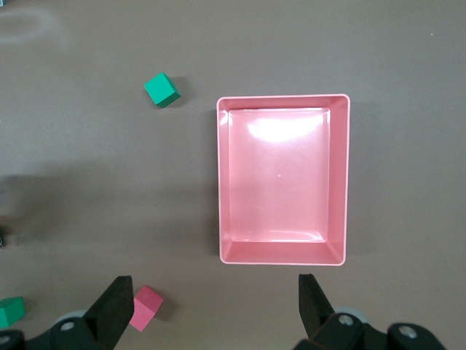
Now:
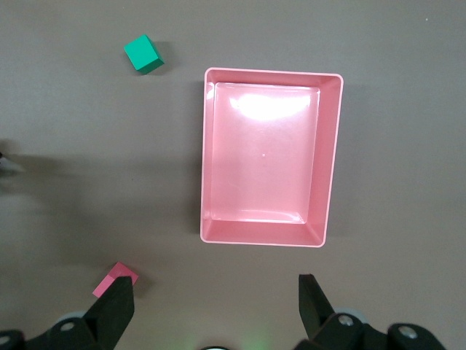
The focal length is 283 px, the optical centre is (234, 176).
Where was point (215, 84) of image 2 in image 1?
[228, 111]
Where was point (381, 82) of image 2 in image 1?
[392, 97]
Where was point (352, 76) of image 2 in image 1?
[361, 94]
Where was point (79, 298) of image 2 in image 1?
hidden
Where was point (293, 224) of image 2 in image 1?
[312, 243]
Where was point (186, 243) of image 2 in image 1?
[208, 266]
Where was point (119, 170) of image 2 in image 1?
[142, 197]
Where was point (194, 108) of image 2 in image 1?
[209, 135]
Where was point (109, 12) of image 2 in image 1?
[131, 56]
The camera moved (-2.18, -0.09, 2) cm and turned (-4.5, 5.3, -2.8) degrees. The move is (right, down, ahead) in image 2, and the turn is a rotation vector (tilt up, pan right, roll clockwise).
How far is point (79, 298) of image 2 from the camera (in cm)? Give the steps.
Same point in image 1: hidden, so can't triangulate
Depth by eye ≈ 68.1 cm
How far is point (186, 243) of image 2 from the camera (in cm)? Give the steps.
Same point in image 1: (208, 266)
Lens distortion: small
Without the rotation = (208, 266) rotated by (4.5, -5.3, 2.8) degrees = (178, 241)
Disparity in x = 178 − 186 = -8 px, too small to triangulate
Depth by eye ≈ 65.1 cm
